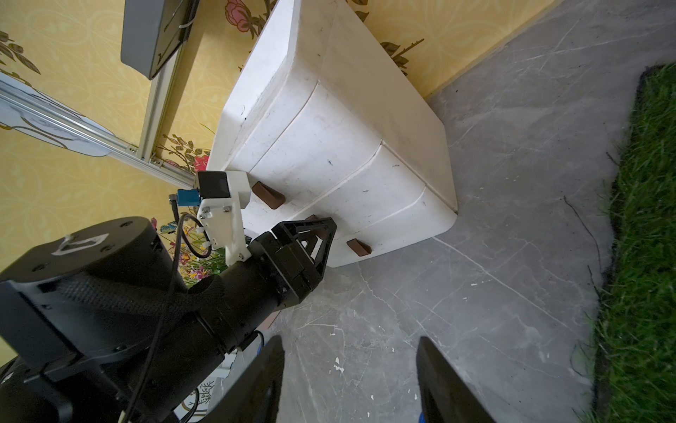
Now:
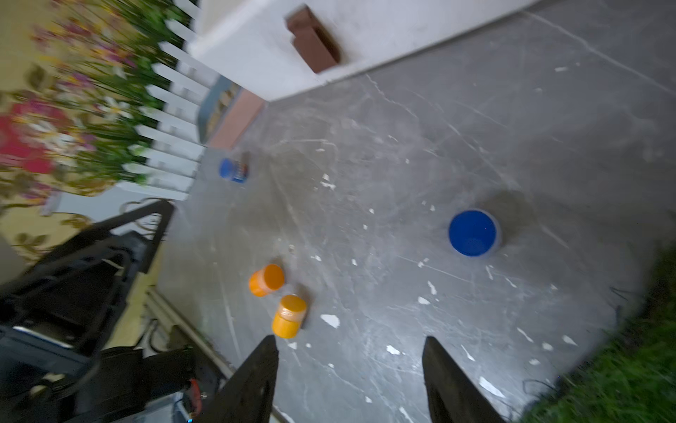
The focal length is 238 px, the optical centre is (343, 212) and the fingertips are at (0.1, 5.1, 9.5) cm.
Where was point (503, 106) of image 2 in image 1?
[447, 309]
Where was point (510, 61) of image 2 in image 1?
[444, 275]
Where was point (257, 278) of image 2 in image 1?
out of view
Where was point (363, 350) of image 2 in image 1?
out of view
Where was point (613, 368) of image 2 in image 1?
out of view
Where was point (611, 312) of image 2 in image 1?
out of view
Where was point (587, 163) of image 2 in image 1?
[508, 360]
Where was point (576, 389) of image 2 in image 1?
out of view
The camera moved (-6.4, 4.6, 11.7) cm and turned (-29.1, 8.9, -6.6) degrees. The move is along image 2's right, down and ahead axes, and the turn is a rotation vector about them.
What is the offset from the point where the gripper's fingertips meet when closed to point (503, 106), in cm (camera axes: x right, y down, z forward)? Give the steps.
In image 1: (447, 309)
Lens distortion: small
Without the rotation = (447, 309) rotated by (29.1, -8.9, 6.6) degrees = (395, 189)
Disparity in x = 395 - 503 = -108 px
Pixels from centre = 395 - 343 = 52 px
Depth = (focal length * move right - pixels from centre * move ahead) / disparity = (238 * (-6.4) - 52 * 11.7) / (-108) = (-1523.2 - 608.4) / (-108) = -2131.6 / (-108) = 19.7 cm
Right of the camera ~ 13.3 cm
Down from the camera ~ -8.2 cm
Offset = (right, down, depth) - fingertips = (13.3, -8.2, 19.7) - (0.1, 5.1, 9.5) = (13.2, -13.3, 10.2) cm
Would the fingertips close on that exact spot? no
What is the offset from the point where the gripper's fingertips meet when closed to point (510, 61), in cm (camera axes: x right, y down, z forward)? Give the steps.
In image 1: (444, 275)
Lens distortion: small
Without the rotation = (444, 275) rotated by (29.1, -8.9, 6.6) degrees = (401, 160)
Disparity in x = 401 - 510 = -109 px
Pixels from centre = 401 - 343 = 58 px
Depth = (focal length * move right - pixels from centre * move ahead) / disparity = (238 * (-6.4) - 58 * 11.7) / (-109) = (-1523.2 - 678.6) / (-109) = -2201.8 / (-109) = 20.2 cm
Right of the camera ~ 14.2 cm
Down from the camera ~ -12.0 cm
Offset = (right, down, depth) - fingertips = (14.2, -12.0, 20.2) - (0.1, 5.1, 9.5) = (14.1, -17.1, 10.7) cm
Would the fingertips close on that exact spot? no
